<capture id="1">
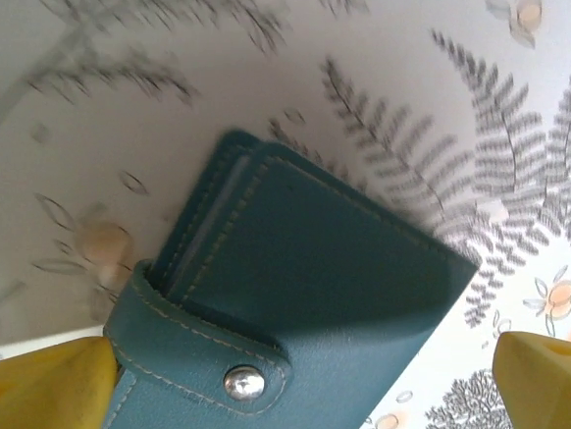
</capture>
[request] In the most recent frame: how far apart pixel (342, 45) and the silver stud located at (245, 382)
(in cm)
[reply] Around 8.4 cm.
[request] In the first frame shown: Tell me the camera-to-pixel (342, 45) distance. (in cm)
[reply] Its depth is about 9.2 cm.
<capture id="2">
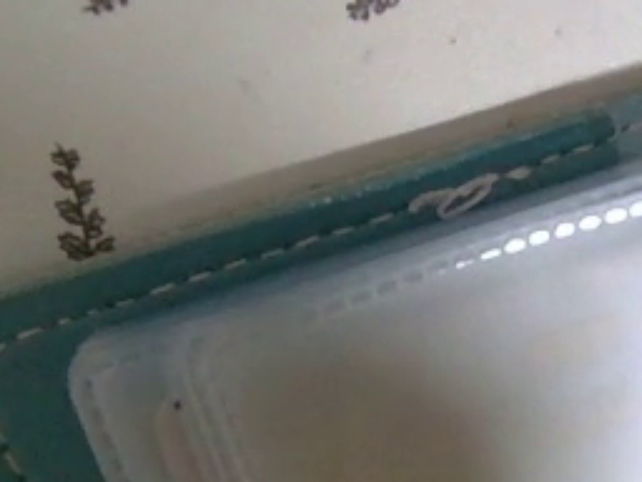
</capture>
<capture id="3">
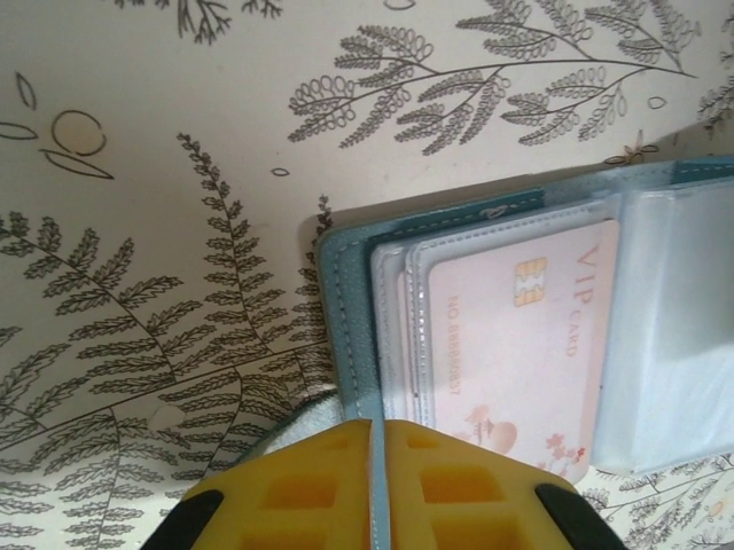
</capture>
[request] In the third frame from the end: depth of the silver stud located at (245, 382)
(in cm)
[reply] 9.1 cm from the camera.
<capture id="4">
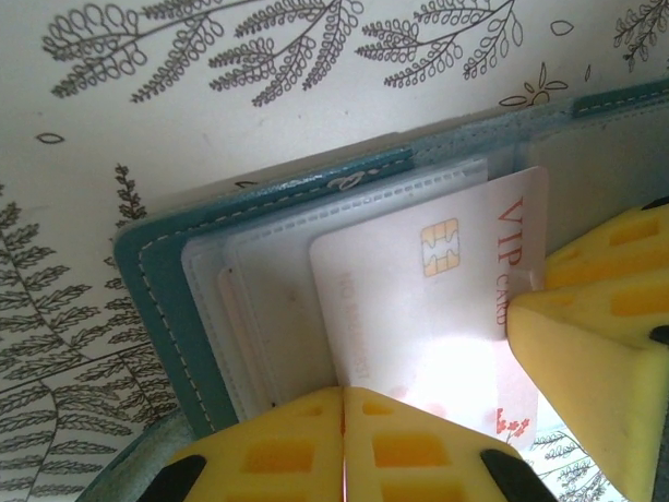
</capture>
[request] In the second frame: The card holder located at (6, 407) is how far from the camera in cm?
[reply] The depth is 8.3 cm.
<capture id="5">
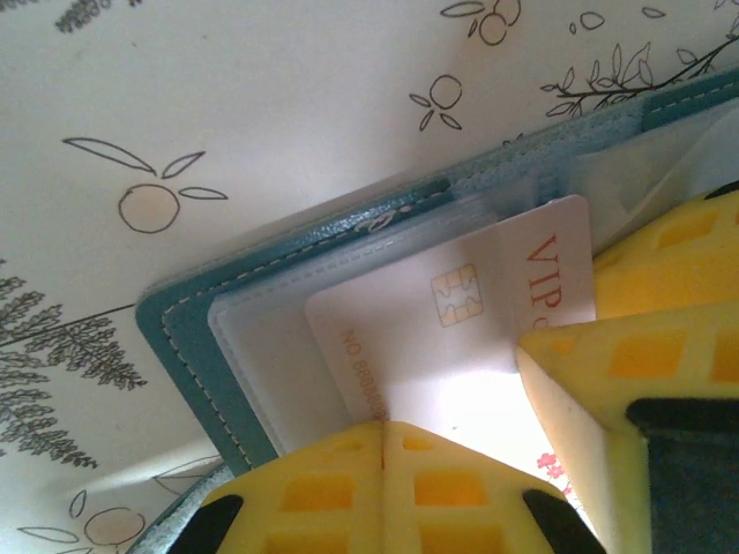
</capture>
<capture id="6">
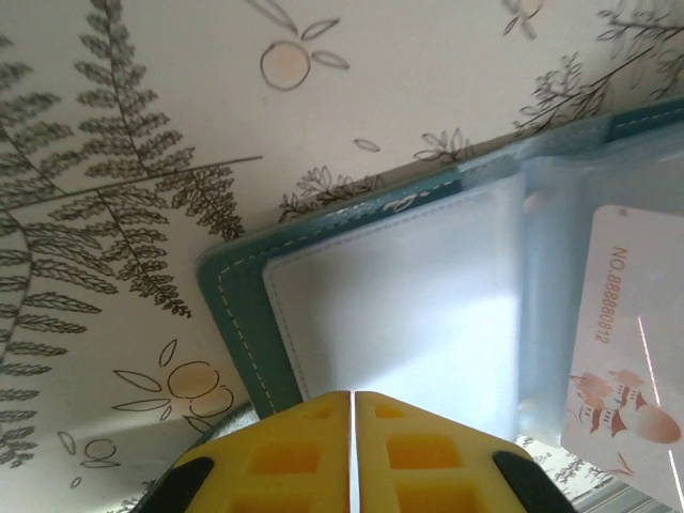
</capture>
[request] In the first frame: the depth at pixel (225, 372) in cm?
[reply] Maybe 9.0 cm.
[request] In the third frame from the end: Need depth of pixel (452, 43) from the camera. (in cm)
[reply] 8.3 cm.
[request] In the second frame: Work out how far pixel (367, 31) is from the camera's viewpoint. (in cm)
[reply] Maybe 8.0 cm.
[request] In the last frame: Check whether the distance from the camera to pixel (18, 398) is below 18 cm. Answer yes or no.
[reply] yes
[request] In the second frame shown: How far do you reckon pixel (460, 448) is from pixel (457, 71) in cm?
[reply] roughly 3.2 cm
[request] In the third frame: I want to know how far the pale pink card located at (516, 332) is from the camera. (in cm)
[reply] Approximately 11.2 cm.
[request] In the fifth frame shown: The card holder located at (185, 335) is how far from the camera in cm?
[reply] Maybe 7.8 cm.
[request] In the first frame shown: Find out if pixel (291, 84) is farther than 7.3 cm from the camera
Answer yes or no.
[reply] yes
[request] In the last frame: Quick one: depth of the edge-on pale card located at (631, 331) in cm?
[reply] The camera is 9.9 cm from the edge-on pale card located at (631, 331).
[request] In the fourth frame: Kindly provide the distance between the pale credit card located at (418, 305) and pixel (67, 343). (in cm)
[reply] About 6.7 cm, straight-line.
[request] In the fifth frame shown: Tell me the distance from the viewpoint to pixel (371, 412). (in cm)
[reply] It's about 8.9 cm away.
